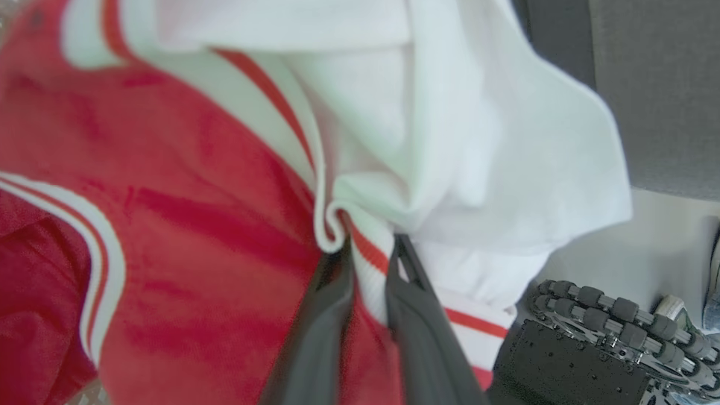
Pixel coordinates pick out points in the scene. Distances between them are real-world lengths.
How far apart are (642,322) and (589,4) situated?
26.7 cm

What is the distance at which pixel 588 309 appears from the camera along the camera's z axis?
0.338 metres

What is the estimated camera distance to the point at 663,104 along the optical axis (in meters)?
0.256

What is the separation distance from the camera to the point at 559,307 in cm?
36.0

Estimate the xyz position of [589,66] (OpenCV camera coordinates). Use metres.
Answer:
(0.181, -0.108, 0.281)

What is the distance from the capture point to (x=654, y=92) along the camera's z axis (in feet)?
0.841

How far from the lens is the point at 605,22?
0.259 m

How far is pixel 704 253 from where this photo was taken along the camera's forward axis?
2.410 ft

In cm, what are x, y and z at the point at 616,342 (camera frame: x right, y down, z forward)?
(23.2, 12.7, 31.8)

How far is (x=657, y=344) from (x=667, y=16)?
0.862 ft

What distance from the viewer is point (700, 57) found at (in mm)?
228

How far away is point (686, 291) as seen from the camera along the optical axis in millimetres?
700

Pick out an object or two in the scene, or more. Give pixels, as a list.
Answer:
- red-and-white jersey (196,220)
